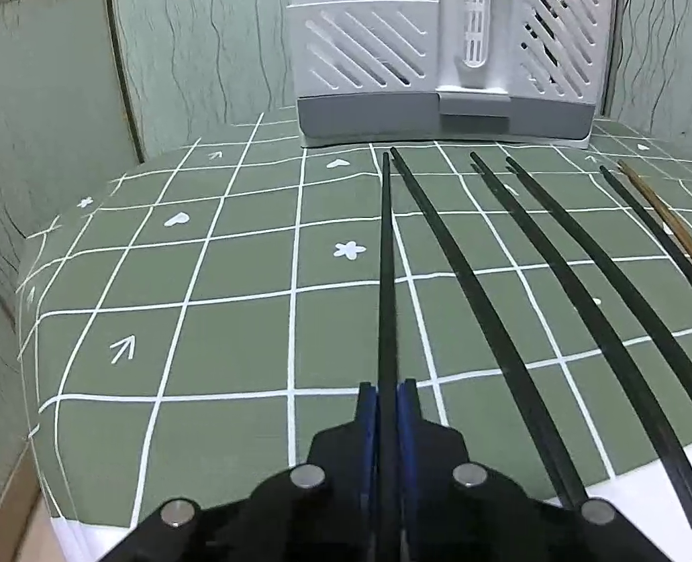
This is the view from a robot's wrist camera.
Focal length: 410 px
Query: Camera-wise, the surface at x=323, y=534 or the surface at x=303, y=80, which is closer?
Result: surface at x=323, y=534
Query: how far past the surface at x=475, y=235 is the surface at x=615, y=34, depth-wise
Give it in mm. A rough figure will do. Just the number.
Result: 272
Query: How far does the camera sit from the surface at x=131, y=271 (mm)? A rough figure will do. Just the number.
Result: 191
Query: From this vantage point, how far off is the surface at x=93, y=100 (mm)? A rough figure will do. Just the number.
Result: 623
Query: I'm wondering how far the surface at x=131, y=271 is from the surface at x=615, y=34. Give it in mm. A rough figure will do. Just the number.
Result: 712
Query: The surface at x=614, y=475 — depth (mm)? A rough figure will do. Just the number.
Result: 96
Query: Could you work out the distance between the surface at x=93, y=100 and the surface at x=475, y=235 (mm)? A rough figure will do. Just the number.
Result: 767
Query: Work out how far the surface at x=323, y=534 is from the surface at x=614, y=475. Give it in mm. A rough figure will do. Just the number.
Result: 92
